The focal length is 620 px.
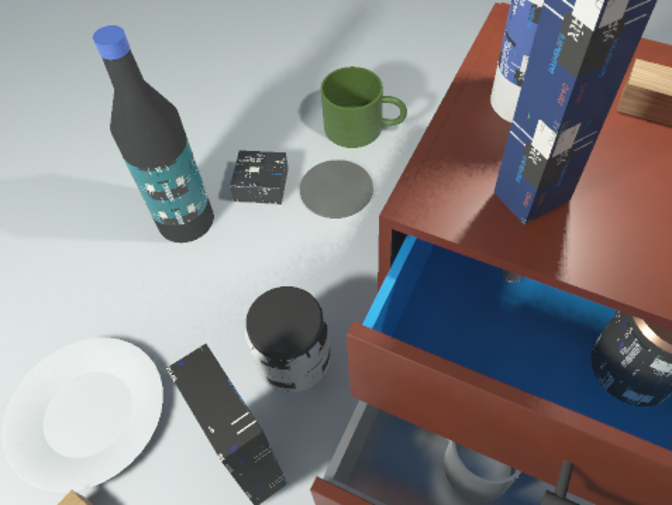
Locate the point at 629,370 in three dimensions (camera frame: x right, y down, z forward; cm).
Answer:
(23.4, 9.4, 48.6)

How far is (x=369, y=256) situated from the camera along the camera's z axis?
80.4cm

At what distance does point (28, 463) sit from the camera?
667 millimetres

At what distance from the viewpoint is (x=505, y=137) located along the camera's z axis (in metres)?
0.518

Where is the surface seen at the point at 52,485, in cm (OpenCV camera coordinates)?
(-29.0, 23.8, 65.1)

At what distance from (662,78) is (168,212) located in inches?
21.99

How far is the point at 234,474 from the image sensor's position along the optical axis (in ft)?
1.755

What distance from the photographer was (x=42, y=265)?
819 mm

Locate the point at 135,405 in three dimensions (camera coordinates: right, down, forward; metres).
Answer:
(-0.223, 0.170, 0.703)

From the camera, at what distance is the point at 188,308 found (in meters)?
0.775

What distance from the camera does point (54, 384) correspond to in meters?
0.721

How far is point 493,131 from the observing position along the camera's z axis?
0.522 metres

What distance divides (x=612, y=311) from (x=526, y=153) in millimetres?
235

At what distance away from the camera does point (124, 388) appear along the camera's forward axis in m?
0.717

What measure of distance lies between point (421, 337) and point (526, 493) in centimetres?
20.6

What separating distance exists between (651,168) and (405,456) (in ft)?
1.219
